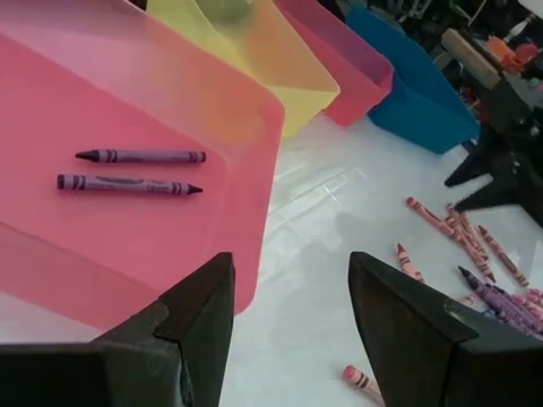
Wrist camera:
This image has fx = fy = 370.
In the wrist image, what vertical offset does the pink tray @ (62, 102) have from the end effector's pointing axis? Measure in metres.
Looks like 0.037 meters up.
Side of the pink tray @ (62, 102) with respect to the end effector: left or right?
Left!
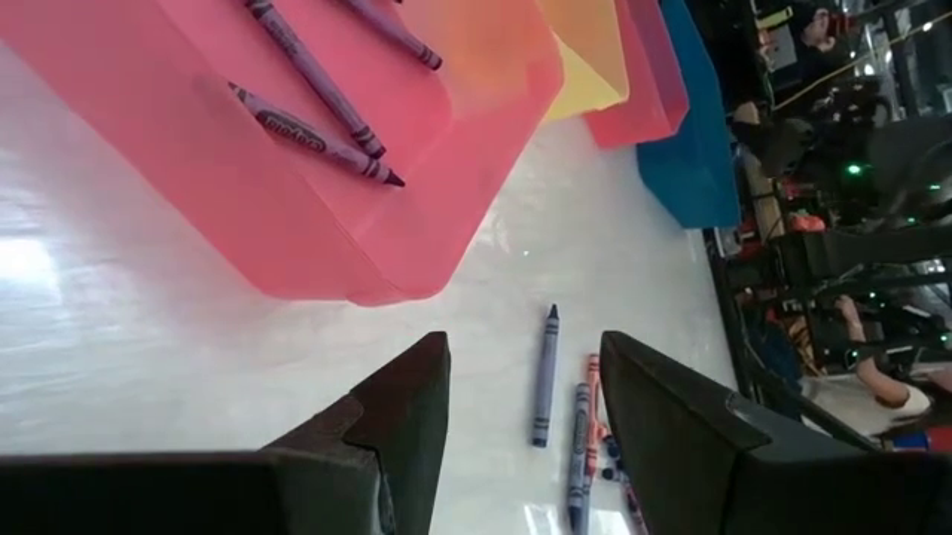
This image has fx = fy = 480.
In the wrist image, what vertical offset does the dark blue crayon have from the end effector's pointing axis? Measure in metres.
Looks like 0.107 meters down.
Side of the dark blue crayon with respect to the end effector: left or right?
Right!
